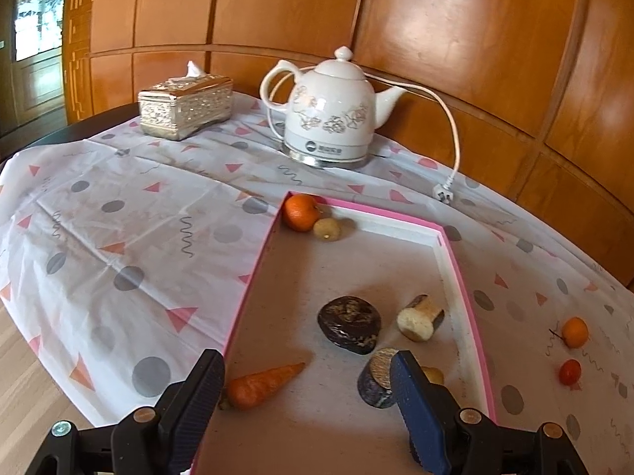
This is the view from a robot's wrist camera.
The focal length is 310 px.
The estimated width of the orange seen at <301, 213> is 1.5 inches.
